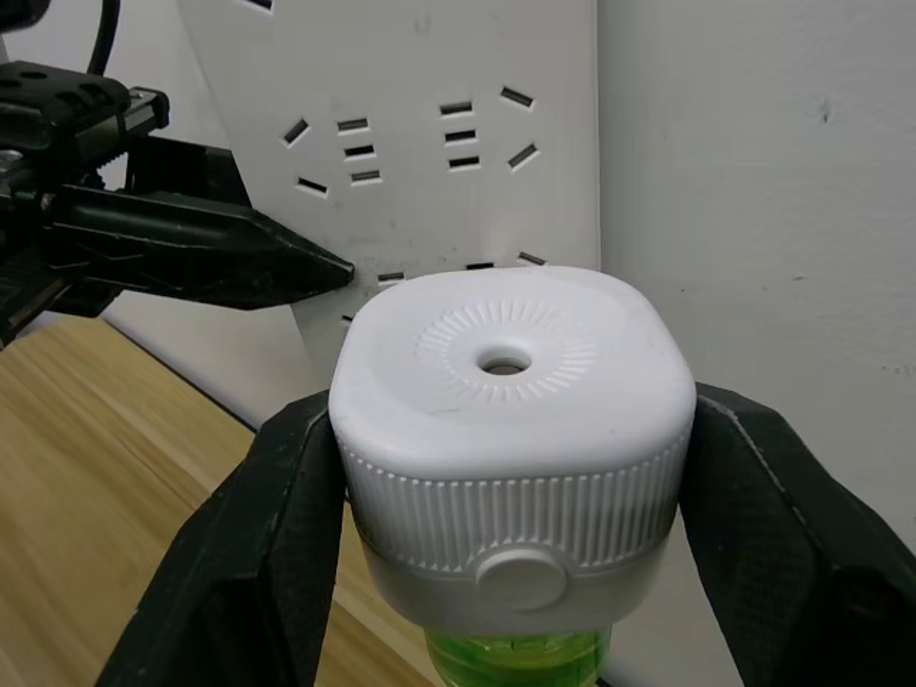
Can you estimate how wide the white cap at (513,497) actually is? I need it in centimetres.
4.8cm

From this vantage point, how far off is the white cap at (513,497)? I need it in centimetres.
7.1cm

